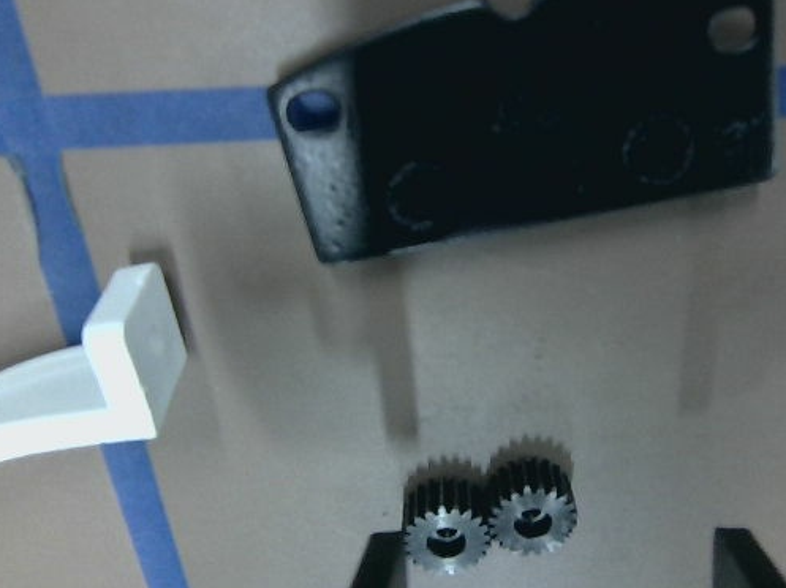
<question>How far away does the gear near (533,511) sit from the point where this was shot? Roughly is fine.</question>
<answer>18 cm</answer>
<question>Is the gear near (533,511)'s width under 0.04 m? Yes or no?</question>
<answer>yes</answer>
